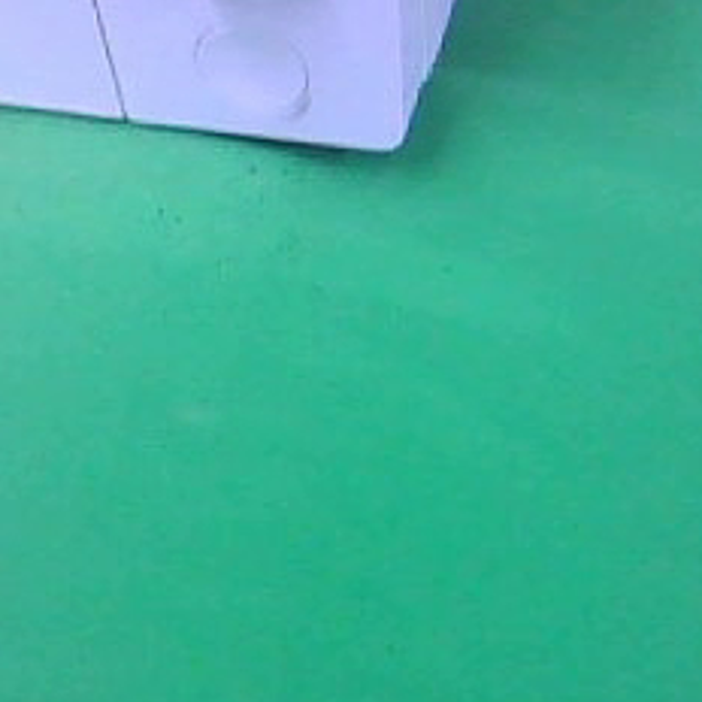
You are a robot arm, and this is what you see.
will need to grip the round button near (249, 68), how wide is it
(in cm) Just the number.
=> 3.3
